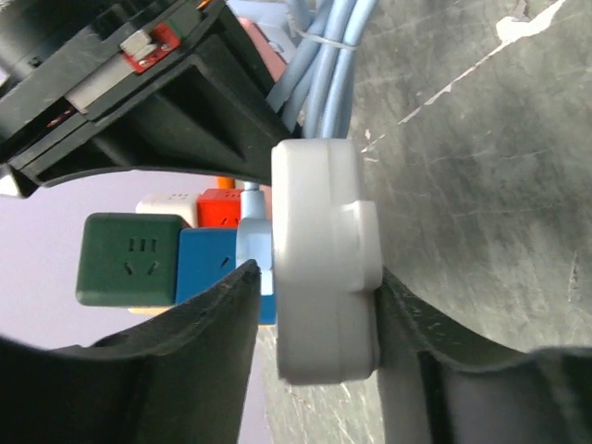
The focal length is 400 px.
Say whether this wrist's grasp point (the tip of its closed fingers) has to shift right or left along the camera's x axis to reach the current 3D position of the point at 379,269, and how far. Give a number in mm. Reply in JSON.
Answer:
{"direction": "right", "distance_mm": 18}

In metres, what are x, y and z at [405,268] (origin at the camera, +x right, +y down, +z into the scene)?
(0.072, 0.031, 0.257)

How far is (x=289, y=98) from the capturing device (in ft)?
0.571

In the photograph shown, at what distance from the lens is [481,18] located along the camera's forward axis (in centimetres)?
17.9

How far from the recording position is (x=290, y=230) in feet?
0.408

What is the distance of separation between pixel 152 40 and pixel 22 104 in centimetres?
5.3

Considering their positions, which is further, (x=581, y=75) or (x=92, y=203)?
(x=92, y=203)

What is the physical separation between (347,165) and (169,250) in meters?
0.162

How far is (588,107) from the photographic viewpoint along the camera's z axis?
13.7 centimetres

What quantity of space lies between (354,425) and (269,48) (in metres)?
0.338

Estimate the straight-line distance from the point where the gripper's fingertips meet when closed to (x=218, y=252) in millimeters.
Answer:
114

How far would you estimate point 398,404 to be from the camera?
0.088 meters

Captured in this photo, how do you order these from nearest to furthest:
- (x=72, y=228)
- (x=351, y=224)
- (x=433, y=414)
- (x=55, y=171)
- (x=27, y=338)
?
(x=433, y=414) → (x=351, y=224) → (x=55, y=171) → (x=27, y=338) → (x=72, y=228)

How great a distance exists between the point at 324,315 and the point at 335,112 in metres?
0.092

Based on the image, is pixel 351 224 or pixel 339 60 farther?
pixel 339 60

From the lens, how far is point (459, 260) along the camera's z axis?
0.686ft

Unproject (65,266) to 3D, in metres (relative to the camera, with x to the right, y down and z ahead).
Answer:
(-0.334, 0.066, 0.610)

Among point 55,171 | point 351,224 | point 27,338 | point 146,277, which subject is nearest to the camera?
point 351,224

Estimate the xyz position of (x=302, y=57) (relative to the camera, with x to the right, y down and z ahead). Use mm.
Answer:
(3, -69, 167)

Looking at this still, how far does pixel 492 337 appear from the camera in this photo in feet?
0.628

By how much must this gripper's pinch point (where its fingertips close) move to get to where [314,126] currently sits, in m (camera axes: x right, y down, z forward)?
(0.000, -0.059, 0.022)

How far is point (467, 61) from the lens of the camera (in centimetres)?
19.0

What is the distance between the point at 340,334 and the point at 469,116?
5.36 inches

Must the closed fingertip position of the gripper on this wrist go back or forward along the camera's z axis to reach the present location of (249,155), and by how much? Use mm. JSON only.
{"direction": "forward", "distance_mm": 31}

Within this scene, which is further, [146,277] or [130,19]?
[146,277]

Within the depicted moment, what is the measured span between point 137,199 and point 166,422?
0.641 m

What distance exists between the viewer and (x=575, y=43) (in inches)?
5.50
